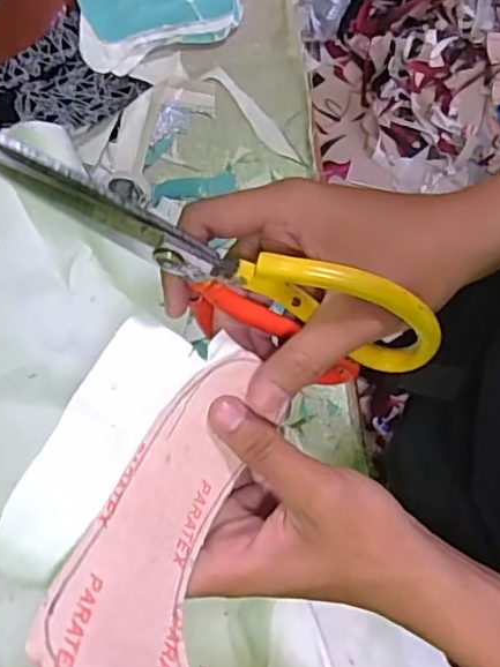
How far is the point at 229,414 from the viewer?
0.976 feet

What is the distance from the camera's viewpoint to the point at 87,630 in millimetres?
246

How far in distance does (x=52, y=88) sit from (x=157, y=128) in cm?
12.2

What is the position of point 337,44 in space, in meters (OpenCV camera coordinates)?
(0.210, -0.692, 1.551)

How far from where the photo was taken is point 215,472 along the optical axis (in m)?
0.30

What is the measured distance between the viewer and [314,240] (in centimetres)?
28.4

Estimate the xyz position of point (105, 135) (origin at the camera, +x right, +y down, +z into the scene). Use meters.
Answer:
(-0.155, -0.215, 0.711)

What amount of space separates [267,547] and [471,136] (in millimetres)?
1451

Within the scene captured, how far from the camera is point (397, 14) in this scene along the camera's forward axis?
1.57 m

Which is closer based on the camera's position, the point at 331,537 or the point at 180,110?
the point at 331,537

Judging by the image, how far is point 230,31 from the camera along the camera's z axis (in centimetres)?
73.0

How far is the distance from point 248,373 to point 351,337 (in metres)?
0.05

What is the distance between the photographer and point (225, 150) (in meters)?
0.73

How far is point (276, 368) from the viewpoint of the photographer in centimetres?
28.5

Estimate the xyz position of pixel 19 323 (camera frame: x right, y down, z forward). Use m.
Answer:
(-0.229, -0.011, 0.665)

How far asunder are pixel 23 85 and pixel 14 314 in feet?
0.82

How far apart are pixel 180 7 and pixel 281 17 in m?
0.11

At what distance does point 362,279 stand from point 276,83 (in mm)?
542

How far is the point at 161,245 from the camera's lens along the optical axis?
10.28 inches
